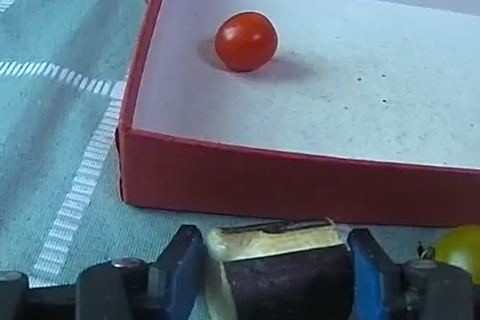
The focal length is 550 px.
Input: Taking max over x of the image's centre point and the red box located at x=475, y=116, which would be picked, the centre or the object?
Output: The object.
Input: In a left-right mirrored copy of this photo, which side shows the red box located at x=475, y=116, right or left?
Output: Left.
